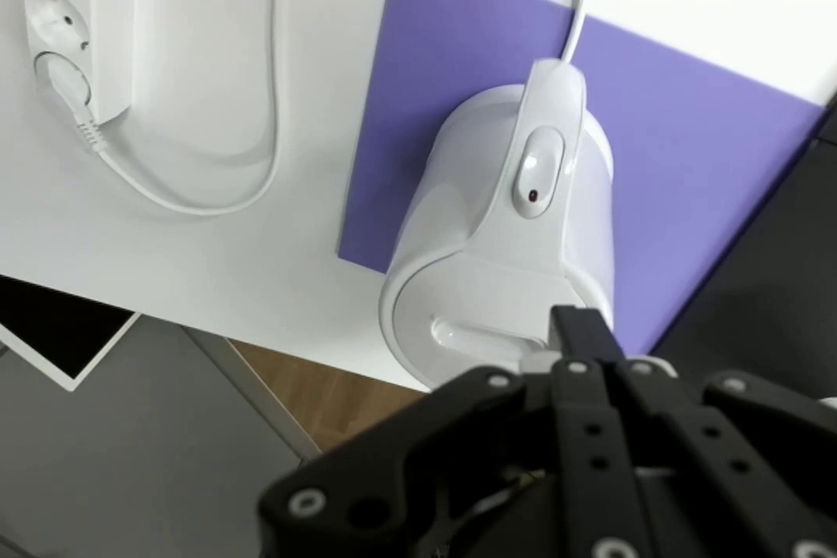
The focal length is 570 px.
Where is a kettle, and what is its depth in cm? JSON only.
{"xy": [493, 291], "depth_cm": 27.3}
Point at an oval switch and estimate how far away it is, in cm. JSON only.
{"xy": [539, 171], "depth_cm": 24.3}
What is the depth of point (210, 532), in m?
1.512
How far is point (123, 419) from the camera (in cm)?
133.1
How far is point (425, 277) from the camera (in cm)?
27.5
